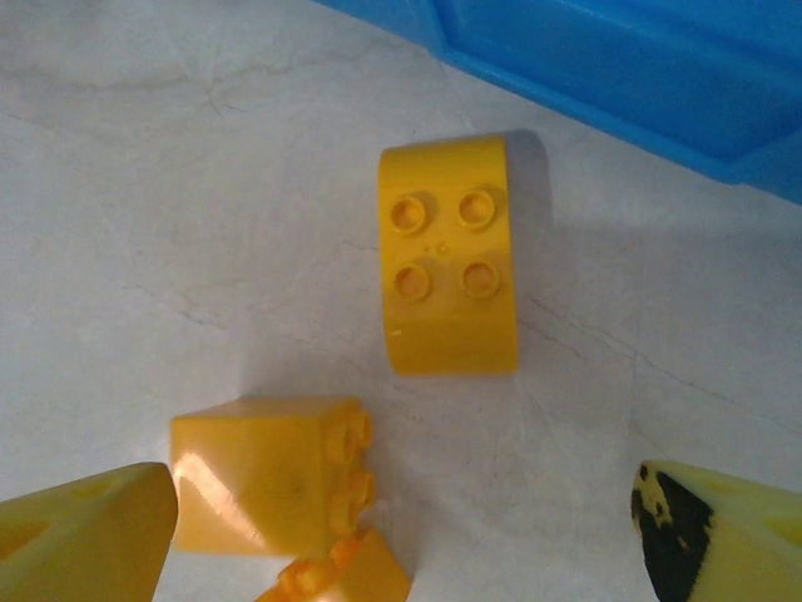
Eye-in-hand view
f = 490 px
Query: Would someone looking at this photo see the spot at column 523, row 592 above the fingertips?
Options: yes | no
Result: no
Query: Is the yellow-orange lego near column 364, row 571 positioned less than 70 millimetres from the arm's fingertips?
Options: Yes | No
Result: Yes
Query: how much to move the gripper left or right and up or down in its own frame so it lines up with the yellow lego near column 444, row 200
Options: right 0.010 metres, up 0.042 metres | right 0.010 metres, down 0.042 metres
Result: right 0.010 metres, up 0.042 metres
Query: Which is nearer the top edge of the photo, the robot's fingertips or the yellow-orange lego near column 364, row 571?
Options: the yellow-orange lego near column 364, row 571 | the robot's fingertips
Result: the robot's fingertips
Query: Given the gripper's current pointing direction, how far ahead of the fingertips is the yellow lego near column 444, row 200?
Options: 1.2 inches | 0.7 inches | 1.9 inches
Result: 1.9 inches
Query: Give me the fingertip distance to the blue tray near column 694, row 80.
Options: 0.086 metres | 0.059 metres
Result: 0.086 metres
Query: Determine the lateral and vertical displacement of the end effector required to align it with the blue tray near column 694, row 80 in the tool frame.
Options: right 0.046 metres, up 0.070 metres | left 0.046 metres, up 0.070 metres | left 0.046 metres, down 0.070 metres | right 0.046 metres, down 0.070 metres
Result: right 0.046 metres, up 0.070 metres
